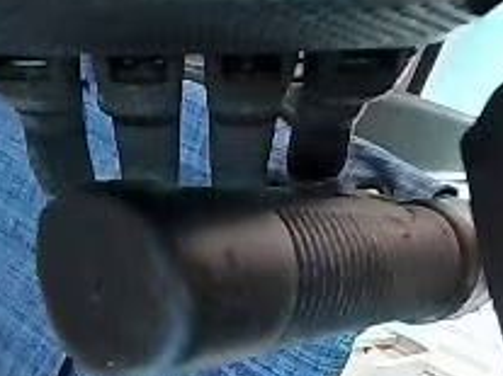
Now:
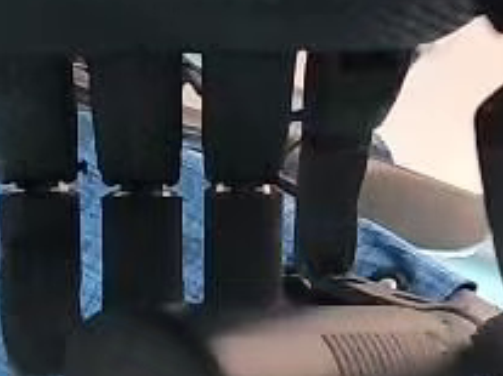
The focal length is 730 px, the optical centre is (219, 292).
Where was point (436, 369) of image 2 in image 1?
moved
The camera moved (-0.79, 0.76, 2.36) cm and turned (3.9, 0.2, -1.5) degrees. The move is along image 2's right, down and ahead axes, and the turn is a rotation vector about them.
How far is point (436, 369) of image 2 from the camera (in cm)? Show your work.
Match in image 1: it moved, so can't triangulate
Depth by eye: about 11.0 cm
